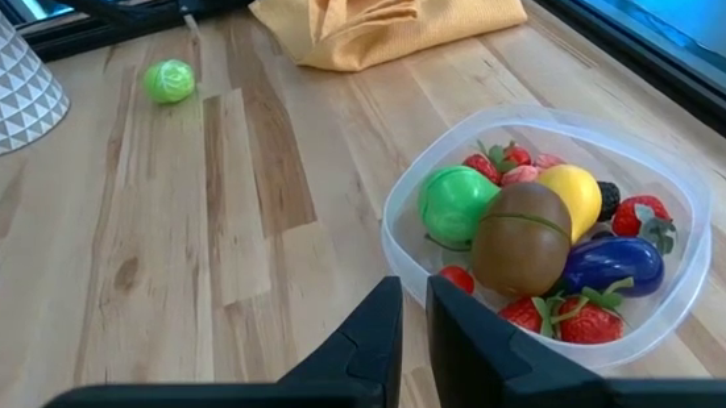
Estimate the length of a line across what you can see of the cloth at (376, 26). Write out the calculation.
Real size ≈ 29.6 cm
Endpoints: (268, 26), (507, 26)
Size in pixels = 507 - 268 = 239 px
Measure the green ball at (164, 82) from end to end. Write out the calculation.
Real size ≈ 5.5 cm
Endpoints: (145, 87), (194, 75)
Size in pixels = √((194 - 145)² + (87 - 75)²) = 50 px
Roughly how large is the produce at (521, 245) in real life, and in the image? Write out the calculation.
Real size ≈ 6.1 cm
Endpoints: (498, 292), (549, 190)
Size in pixels = √((549 - 498)² + (292 - 190)²) = 114 px
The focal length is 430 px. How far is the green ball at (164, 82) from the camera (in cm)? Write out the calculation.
Depth = focal length · real size / size in pixels = 430 · 5.5 / 50 = 47.3 cm
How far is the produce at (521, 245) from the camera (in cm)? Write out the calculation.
Depth = focal length · real size / size in pixels = 430 · 6.1 / 114 = 23.0 cm
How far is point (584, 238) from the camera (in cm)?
27.3
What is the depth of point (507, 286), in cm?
22.7
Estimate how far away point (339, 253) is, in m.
0.316
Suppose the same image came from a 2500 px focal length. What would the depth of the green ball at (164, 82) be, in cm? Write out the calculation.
Depth = focal length · real size / size in pixels = 2500 · 5.5 / 50 = 275.0 cm
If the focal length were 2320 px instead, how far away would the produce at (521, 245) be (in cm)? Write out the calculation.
Depth = focal length · real size / size in pixels = 2320 · 6.1 / 114 = 124.1 cm
